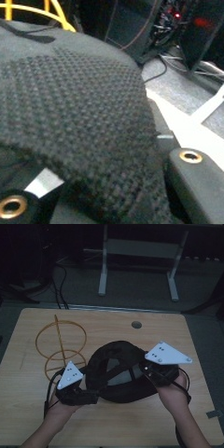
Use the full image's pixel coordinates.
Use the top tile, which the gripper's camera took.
The camera is separated from the surface at (211, 148) by 52 centimetres.
From the camera's viewpoint, the farther of the surface at (164, 50) and the surface at (206, 47) is the surface at (164, 50).
Taking depth into account, the surface at (211, 148) and the surface at (152, 40) are 148 centimetres apart.
In this image, the depth of the surface at (154, 41) is roughly 190 centimetres.
In camera coordinates, the surface at (176, 33) has a depth of 208 centimetres.
The camera is separated from the surface at (223, 45) by 201 centimetres.
Measured from the camera, the surface at (152, 40) is 187 centimetres away.
The surface at (206, 47) and the surface at (154, 41) are 40 centimetres apart.
